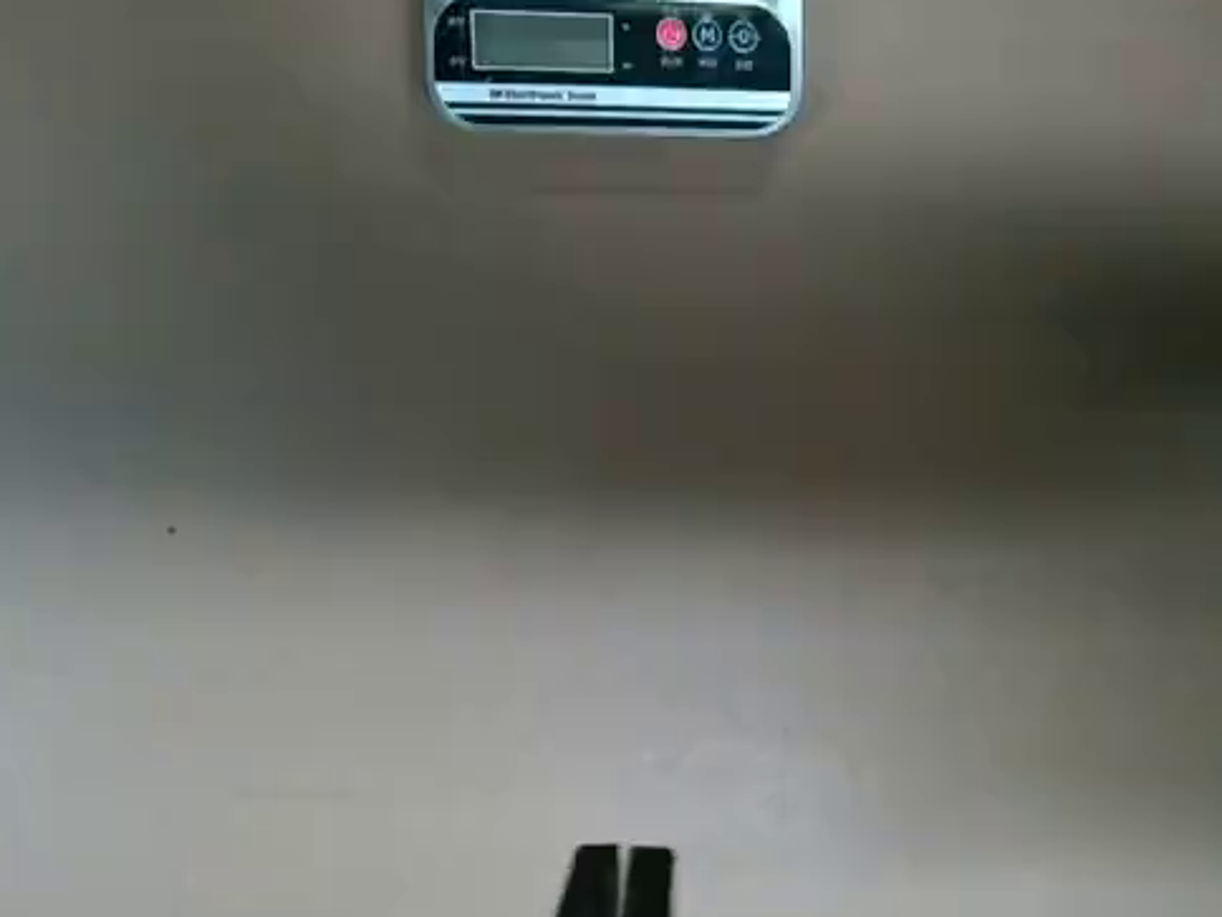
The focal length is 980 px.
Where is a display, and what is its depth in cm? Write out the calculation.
Location: (521, 41)
Edges: (472, 39), (611, 44)
Span in pixels = √((611 − 472)² + (44 − 39)²) = 139 px
Actual span ≈ 5.3 cm
Depth = focal length × actual span ÷ span in pixels = 980 × 5.3 ÷ 139 = 37.4 cm
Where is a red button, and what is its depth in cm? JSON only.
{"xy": [672, 34], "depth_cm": 38.3}
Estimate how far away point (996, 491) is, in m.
0.443
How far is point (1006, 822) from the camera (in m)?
0.464
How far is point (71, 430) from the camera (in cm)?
39.2
